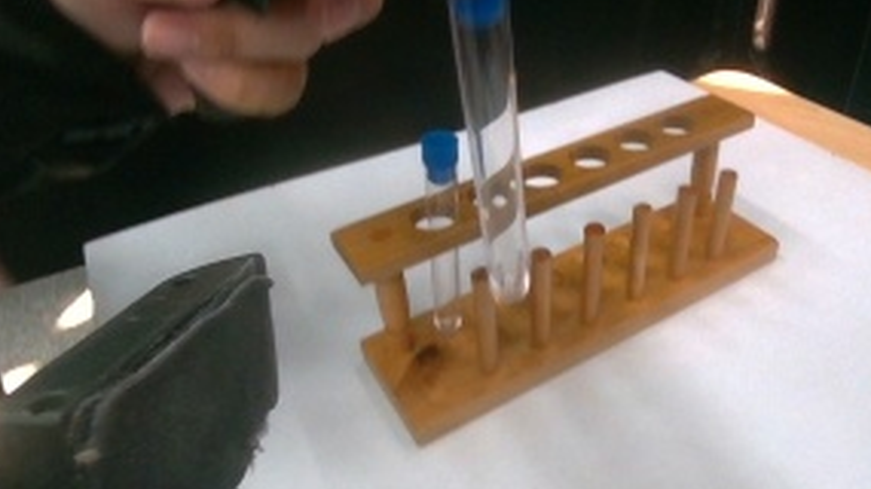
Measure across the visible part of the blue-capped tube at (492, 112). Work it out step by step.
Physical size: about 1.3 cm
Opposite edges: (465, 114), (514, 111)
Apparent size = sqrt((514 - 465)^2 + (114 - 111)^2) = 49 px
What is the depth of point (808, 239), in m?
0.42
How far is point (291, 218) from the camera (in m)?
0.46
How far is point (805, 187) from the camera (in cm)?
46.6
